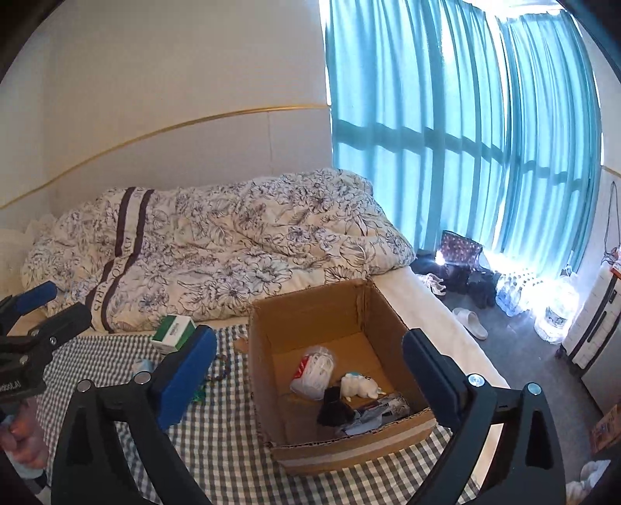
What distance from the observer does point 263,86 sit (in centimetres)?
95.7

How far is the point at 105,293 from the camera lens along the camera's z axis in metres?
0.567

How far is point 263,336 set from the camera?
0.414m

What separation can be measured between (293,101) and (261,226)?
764 millimetres

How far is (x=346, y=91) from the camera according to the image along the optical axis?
3.551ft

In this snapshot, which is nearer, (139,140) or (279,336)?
(279,336)

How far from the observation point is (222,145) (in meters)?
1.067

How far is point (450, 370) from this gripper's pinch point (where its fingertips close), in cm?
7.7

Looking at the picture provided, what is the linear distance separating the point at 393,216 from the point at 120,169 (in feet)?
5.665

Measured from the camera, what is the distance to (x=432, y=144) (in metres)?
1.304

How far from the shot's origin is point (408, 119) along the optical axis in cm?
119.3

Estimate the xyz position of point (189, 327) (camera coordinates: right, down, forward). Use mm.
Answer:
(-265, 147, 470)

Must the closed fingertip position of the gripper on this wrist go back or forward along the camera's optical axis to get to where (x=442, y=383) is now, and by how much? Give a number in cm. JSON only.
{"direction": "back", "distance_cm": 6.1}

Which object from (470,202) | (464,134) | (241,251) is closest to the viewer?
(241,251)

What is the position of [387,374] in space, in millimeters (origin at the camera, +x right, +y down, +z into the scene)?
(142, 206, 388)

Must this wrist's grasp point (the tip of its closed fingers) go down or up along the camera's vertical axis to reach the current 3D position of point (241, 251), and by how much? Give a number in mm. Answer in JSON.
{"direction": "up", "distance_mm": 65}

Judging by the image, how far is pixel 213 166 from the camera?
110.5 cm

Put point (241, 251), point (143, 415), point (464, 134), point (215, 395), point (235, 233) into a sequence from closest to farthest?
point (143, 415) < point (215, 395) < point (241, 251) < point (235, 233) < point (464, 134)

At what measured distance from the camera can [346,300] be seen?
439mm

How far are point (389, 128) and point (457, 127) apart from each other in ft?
1.912

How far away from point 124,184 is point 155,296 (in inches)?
37.05

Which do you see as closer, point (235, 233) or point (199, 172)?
point (235, 233)

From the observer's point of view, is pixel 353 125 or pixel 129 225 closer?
pixel 129 225

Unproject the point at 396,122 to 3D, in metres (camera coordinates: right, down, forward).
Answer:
(0.516, -0.824, 1.195)

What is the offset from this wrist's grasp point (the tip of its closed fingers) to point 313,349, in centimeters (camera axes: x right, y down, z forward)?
(0.6, 12.0, 27.8)

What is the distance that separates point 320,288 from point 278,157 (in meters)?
0.957

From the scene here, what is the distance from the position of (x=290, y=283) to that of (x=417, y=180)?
4.072 ft
